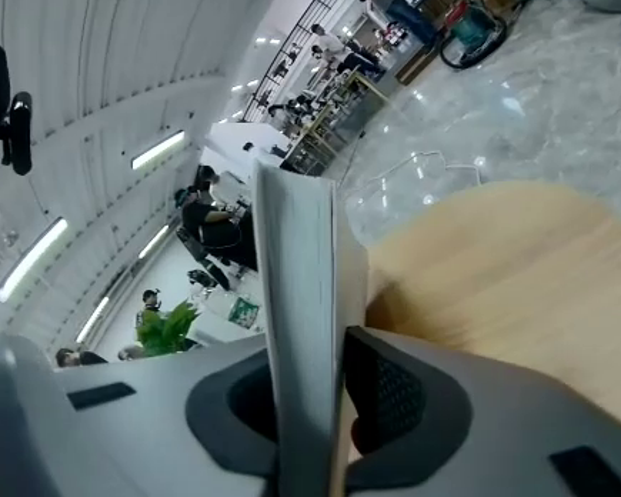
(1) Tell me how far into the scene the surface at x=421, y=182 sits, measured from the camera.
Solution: 3.6 ft
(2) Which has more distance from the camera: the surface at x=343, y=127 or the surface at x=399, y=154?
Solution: The surface at x=343, y=127
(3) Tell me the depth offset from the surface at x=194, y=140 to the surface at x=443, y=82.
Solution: -9.0 ft
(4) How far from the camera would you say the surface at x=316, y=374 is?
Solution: 0.3 ft
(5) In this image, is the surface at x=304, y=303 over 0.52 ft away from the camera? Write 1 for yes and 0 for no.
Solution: 0
